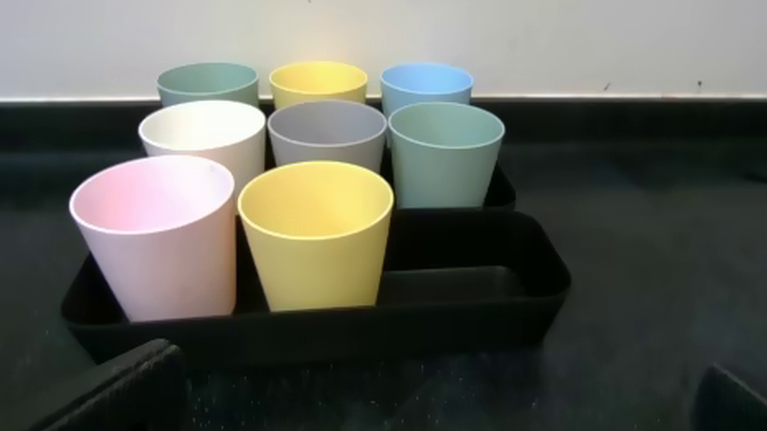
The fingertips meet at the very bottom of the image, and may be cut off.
Q: Would the black tray located at (476,276) remain out ahead of the end effector after it moves 15 cm forward?
A: Yep.
Q: Euclidean distance, fingertips → the yellow cup located at (314,203)?
A: 21.7 cm away.
Q: How far in front of the end effector tip, along its axis, is the pink cup located at (152,212)?
A: About 17.7 cm along the axis.
Q: Side offset from my fingertips to the pink cup located at (152,212)?
A: Estimate: 15.0 cm left.
Q: Where's the black tray located at (476,276) relative to the claw, left or right?
A: Looks like right.
